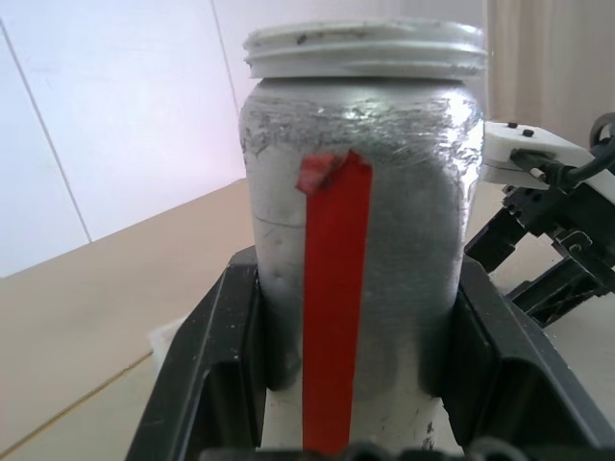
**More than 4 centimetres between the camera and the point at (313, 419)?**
yep

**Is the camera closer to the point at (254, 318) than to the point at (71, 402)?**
yep

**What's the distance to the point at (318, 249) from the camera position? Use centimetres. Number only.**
5.9

